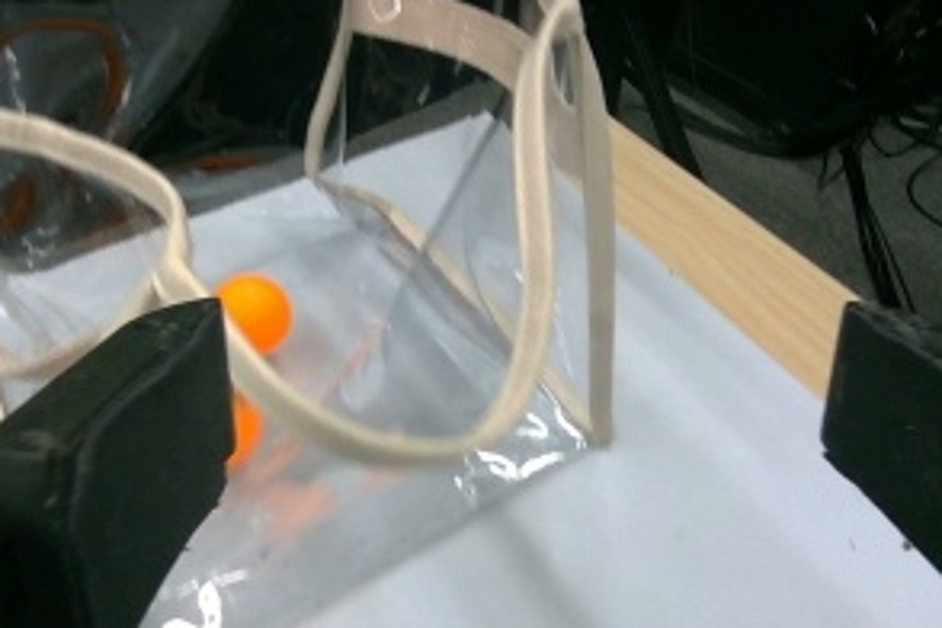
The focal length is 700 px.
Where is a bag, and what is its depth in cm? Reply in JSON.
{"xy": [132, 113], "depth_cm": 31.5}
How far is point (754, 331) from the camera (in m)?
0.407
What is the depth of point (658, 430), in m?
0.340
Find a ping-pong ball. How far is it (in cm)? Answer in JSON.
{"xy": [257, 302], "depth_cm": 35.7}
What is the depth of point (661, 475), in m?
0.323
